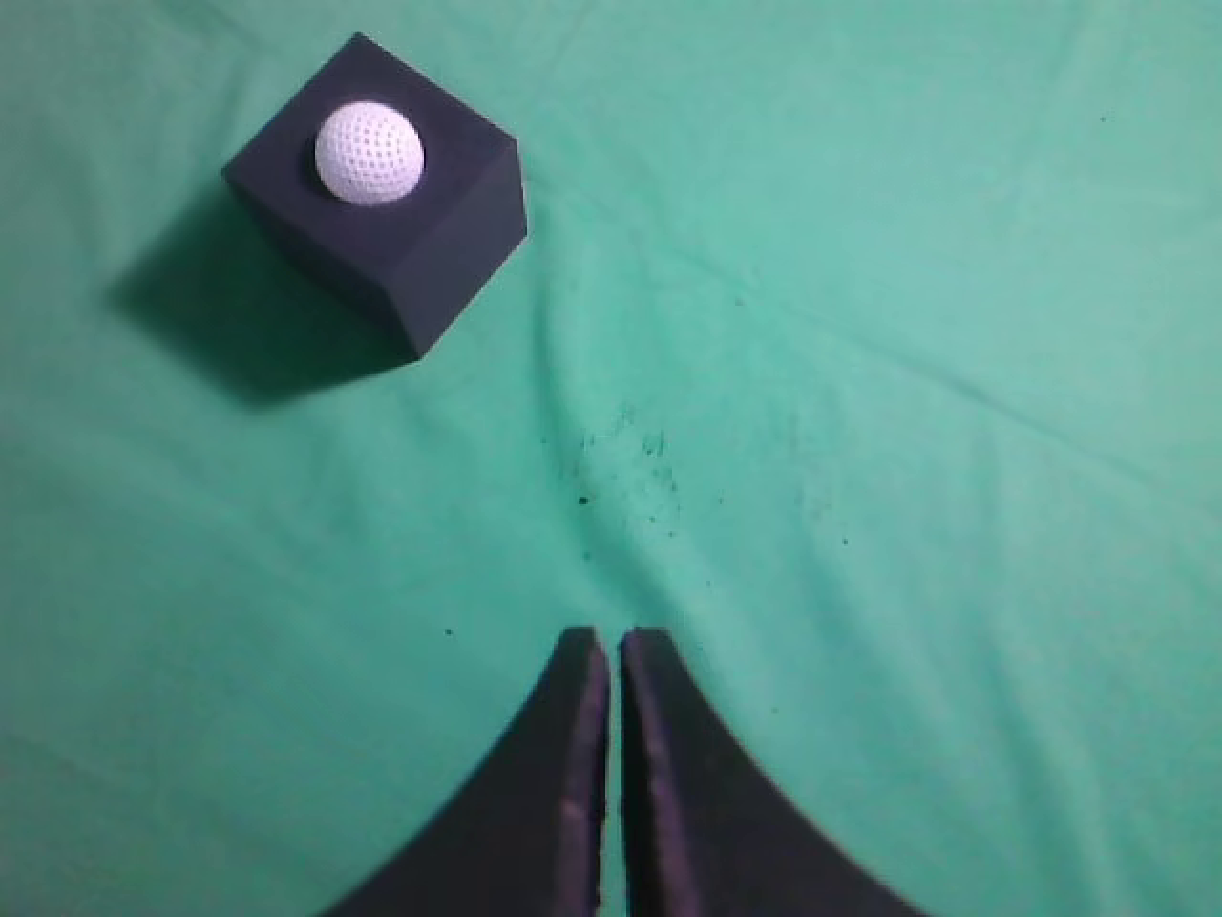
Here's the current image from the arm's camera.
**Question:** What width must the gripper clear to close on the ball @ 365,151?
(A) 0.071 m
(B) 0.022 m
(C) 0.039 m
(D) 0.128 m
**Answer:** (C) 0.039 m

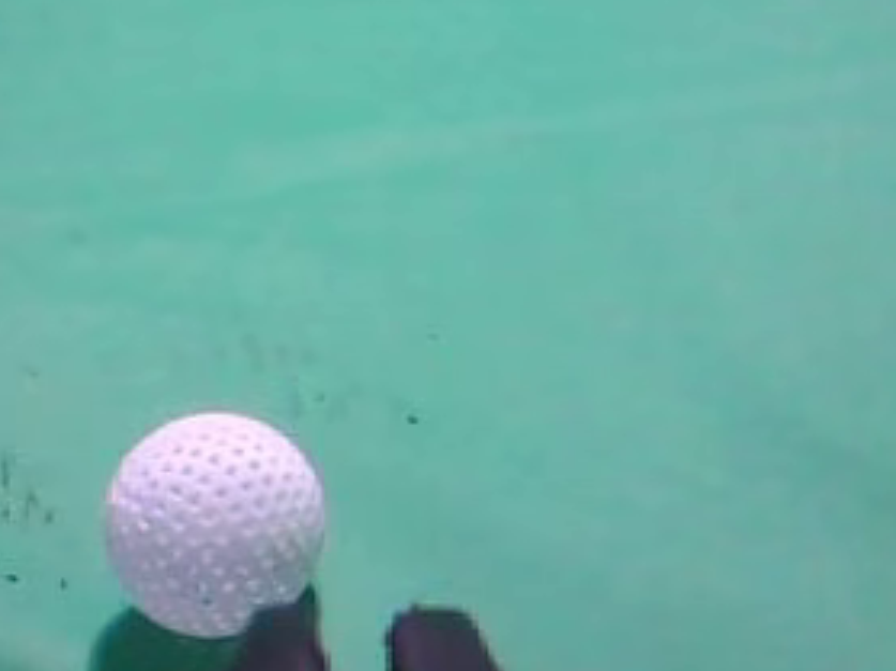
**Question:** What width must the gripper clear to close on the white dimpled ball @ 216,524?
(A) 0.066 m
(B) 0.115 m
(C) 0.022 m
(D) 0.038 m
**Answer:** (D) 0.038 m

